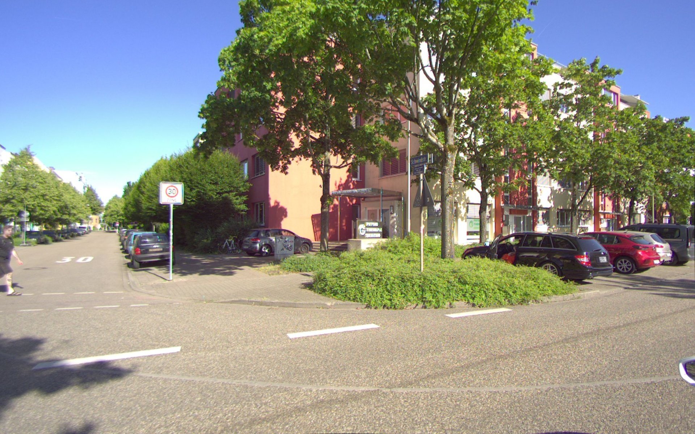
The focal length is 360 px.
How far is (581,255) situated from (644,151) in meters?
23.5

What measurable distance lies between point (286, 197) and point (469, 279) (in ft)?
58.9

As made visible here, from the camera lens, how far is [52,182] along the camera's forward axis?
4335cm

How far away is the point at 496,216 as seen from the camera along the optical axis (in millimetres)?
26837

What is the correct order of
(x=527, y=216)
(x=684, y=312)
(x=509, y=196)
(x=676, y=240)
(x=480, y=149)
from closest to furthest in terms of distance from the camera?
(x=684, y=312) → (x=676, y=240) → (x=480, y=149) → (x=509, y=196) → (x=527, y=216)

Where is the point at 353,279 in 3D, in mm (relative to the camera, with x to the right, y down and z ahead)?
(72, 1314, 8104)

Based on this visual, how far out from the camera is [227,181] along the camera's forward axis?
79.3 ft

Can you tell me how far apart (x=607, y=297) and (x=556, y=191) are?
91.5ft

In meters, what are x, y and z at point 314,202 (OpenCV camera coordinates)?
(-2.58, -1.19, 25.40)

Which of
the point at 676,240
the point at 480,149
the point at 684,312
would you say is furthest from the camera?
the point at 480,149

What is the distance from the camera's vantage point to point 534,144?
54.0 ft

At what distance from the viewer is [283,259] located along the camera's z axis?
1322cm

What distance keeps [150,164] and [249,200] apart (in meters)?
28.4

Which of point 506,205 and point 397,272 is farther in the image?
point 506,205

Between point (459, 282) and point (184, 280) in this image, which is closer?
point (459, 282)

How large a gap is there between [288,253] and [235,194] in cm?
1095

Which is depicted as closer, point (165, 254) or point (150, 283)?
point (150, 283)

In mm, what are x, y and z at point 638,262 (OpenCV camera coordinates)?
(10180, 1448, 12580)

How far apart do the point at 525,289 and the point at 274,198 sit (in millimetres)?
18411

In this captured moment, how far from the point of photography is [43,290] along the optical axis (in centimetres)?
950

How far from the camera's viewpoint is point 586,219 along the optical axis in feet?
118

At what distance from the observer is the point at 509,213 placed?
27.8 metres

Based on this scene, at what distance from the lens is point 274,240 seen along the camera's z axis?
1545 cm
